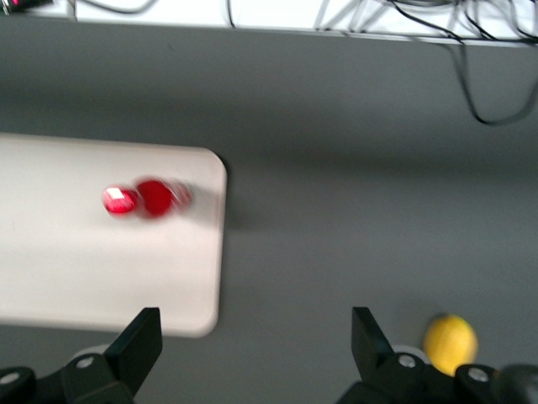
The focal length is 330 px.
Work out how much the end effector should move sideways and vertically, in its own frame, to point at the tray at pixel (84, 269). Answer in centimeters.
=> 26.7 centimeters to the left, 8.5 centimeters down.
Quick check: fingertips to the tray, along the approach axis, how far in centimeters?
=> 30.5 centimeters.
